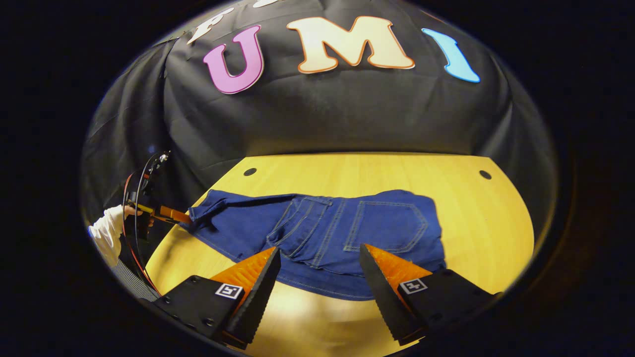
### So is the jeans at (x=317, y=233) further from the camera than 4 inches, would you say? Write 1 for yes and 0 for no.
1

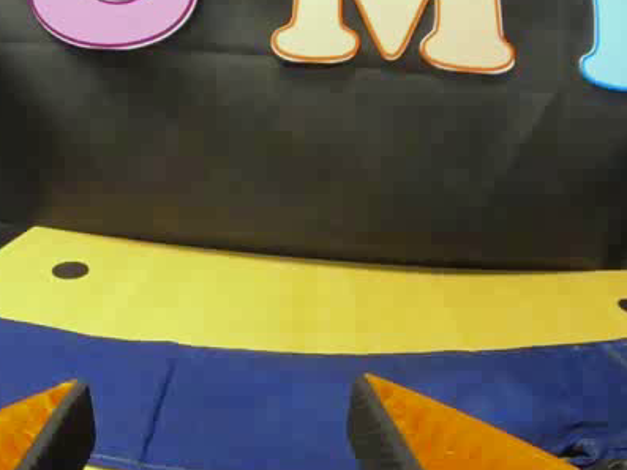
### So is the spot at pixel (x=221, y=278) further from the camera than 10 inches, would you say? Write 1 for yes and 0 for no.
1

